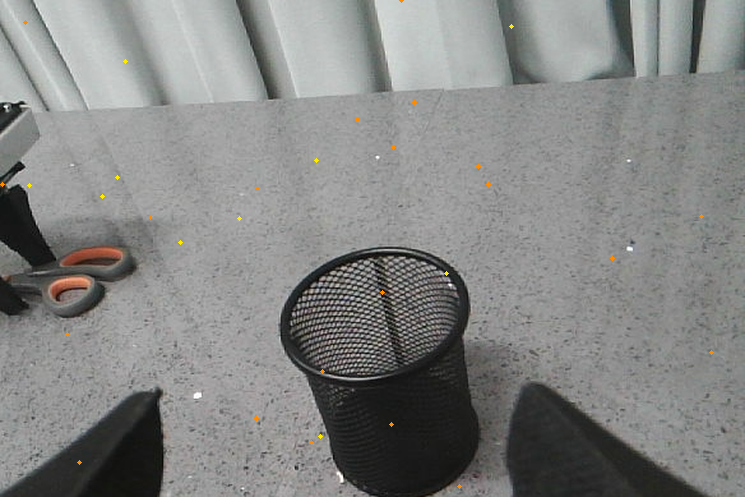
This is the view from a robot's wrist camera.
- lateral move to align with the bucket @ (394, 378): 0.9 in right.
